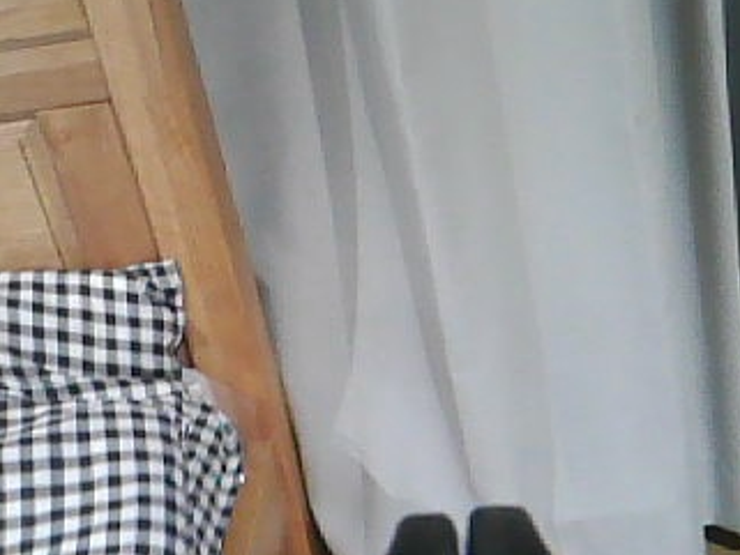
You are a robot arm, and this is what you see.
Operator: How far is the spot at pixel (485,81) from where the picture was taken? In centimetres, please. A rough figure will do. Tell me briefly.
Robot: The distance from the camera to the spot at pixel (485,81) is 102 centimetres.
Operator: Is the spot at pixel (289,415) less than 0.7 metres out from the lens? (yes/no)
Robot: no
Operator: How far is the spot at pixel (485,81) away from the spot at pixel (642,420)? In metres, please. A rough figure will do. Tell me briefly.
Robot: Going straight from the spot at pixel (485,81) to the spot at pixel (642,420) covers 0.38 metres.
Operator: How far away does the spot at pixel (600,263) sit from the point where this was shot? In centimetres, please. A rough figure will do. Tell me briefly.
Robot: The estimated depth of the spot at pixel (600,263) from the camera is 108 centimetres.
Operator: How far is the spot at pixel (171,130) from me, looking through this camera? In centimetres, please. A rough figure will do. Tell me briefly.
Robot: The spot at pixel (171,130) is at a depth of 95 centimetres.
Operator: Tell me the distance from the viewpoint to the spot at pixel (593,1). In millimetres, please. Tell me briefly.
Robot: The spot at pixel (593,1) sits 991 millimetres from the camera.
